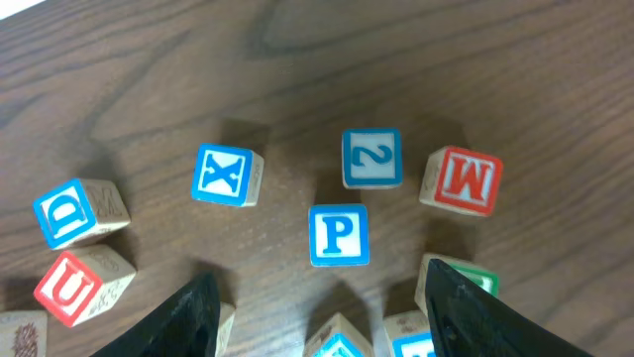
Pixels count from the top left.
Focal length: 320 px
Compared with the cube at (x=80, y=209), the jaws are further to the right in the image.
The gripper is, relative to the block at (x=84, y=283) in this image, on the right.
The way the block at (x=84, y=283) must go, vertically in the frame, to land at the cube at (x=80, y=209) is up.
